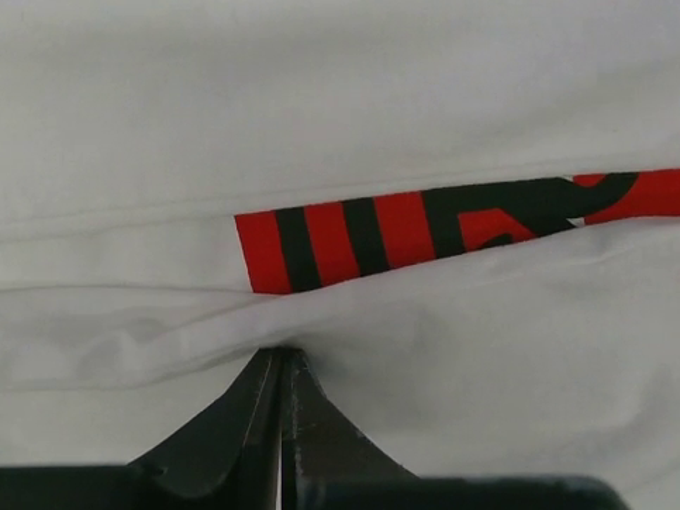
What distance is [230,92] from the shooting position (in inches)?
4.86

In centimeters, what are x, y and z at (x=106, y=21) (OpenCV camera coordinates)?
(-5.0, -5.0, 11.6)

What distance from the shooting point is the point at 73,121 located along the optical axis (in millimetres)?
124

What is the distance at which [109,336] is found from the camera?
0.448ft

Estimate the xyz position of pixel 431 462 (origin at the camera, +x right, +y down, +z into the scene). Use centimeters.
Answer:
(2.6, 5.9, 15.6)

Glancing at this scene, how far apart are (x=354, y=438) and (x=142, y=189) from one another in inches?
3.07

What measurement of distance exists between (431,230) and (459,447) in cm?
6.4

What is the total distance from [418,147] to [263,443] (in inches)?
2.97

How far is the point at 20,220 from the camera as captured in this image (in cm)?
12.8

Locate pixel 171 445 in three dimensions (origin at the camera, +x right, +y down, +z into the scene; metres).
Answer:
(-0.026, 0.029, 0.081)

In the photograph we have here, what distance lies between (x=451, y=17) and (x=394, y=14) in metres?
0.012

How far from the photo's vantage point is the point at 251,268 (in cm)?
13.7

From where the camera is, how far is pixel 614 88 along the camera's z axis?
125 millimetres

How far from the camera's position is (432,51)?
12.1 centimetres

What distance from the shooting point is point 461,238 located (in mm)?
135

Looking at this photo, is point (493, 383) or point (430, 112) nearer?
point (430, 112)

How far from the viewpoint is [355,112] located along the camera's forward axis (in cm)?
12.5

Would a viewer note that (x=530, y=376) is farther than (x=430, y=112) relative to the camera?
Yes
